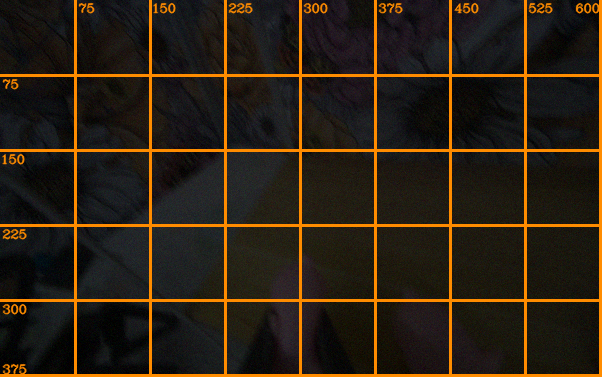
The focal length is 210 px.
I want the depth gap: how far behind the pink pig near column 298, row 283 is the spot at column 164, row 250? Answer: Around 35.2 cm deeper.
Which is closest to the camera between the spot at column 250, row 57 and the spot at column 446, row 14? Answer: The spot at column 446, row 14.
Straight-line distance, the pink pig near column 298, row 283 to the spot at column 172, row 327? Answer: Around 28.5 cm.
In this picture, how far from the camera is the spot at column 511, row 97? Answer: Its depth is about 30.4 cm.
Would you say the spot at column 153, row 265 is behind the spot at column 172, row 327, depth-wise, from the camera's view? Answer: Yes.
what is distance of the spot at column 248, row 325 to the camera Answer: 13.6 cm, roughly.
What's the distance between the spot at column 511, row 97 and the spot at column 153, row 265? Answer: Best guess: 65.3 cm.
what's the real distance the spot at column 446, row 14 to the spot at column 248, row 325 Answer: Roughly 43.0 cm.
